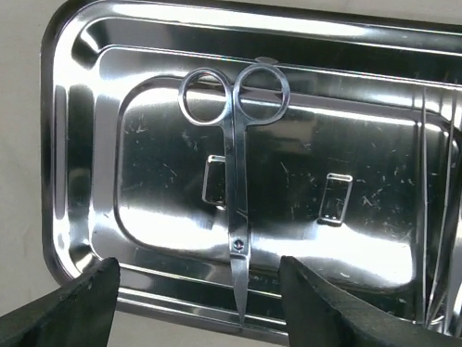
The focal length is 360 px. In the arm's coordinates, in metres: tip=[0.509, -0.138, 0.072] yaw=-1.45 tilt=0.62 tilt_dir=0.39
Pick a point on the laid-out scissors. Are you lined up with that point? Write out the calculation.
Laid-out scissors: pixel (234, 119)
Where the gripper would land if lowered vertically: (220, 226)
Gap right in the picture ≈ 0.007 m
Gap up in the picture ≈ 0.056 m
Picture right, in the arm's axes = (cos(yaw), sin(yaw)) = (cos(-1.45), sin(-1.45)) = (0.121, -0.993)
Picture up, in the arm's axes = (-sin(yaw), cos(yaw)) = (0.993, 0.121)
Move = gap right × picture right + gap up × picture up = 0.007 × (0.121, -0.993) + 0.056 × (0.993, 0.121) = (0.056, 0.000) m
Goal = tip + move = (0.509, -0.138) + (0.056, 0.000) = (0.565, -0.138) m
Length of the move = √(0.056² + 0.000²) = 0.056 m
Lined up (within 0.02 m)? 0.056 ≥ 0.02, so no
